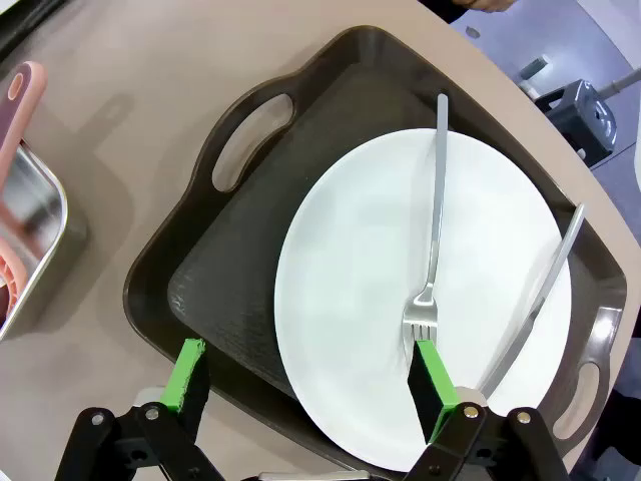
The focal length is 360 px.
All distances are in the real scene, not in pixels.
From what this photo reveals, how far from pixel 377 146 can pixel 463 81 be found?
0.452 ft

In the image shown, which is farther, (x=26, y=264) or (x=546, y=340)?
(x=546, y=340)

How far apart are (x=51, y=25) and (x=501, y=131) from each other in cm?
42.2

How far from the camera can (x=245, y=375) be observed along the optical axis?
0.733 feet

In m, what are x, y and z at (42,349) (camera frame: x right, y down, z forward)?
(-0.203, 0.075, 0.200)

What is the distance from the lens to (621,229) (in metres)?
0.33

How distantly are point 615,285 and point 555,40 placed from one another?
1743 millimetres

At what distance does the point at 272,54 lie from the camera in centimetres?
26.2

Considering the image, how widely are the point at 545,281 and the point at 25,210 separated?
413mm

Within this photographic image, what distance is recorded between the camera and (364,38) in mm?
256

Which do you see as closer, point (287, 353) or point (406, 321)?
point (287, 353)

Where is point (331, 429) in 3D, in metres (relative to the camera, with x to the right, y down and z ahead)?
(0.006, 0.116, 0.211)

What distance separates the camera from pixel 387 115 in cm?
27.1

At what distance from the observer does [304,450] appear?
0.23 m

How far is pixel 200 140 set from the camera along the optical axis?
243 mm

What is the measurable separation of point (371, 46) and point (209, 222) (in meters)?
0.18

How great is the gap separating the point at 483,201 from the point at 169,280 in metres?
0.23

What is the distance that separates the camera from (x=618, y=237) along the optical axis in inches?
12.68

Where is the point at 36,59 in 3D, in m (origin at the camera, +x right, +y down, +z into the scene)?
(-0.257, -0.167, 0.220)

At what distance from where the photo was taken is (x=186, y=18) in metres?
0.25

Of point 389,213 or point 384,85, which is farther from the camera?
point 384,85
